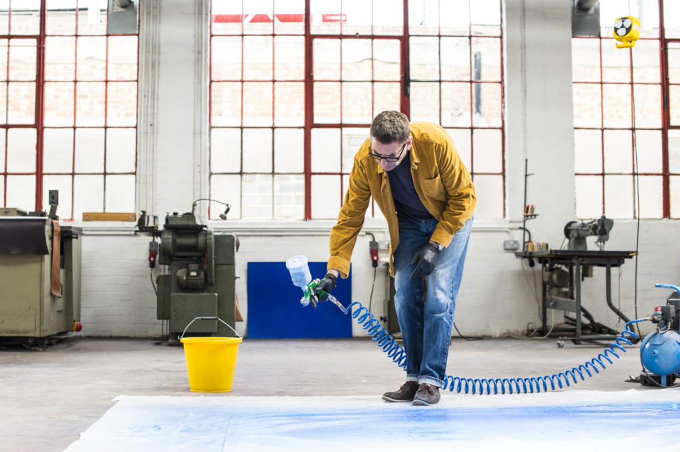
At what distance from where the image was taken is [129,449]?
1.87 m

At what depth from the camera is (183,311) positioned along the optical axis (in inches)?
200

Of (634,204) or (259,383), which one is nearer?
(259,383)

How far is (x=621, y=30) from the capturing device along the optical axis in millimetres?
5566

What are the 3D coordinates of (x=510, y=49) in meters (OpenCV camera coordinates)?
(1.67, -1.72, 6.37)

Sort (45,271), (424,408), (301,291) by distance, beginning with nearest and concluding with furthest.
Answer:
(424,408) → (45,271) → (301,291)

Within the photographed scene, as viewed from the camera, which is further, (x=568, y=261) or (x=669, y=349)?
(x=568, y=261)

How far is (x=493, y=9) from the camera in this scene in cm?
648

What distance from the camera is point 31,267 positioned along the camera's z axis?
4824 millimetres

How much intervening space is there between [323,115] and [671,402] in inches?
174

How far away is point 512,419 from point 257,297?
402 cm

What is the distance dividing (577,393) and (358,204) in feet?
4.00

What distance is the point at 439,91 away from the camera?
637cm

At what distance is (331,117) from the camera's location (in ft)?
20.7

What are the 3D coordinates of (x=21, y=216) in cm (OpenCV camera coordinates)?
(-239, -7, 491)

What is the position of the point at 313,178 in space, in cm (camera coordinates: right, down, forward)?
(-26, -46, 628)

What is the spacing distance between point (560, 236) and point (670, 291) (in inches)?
44.9

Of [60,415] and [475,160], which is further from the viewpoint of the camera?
[475,160]

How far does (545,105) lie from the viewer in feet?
20.8

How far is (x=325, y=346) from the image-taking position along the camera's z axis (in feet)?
17.9

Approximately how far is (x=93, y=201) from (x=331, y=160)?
2276 mm

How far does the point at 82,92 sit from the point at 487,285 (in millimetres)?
4267

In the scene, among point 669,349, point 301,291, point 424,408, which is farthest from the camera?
point 301,291
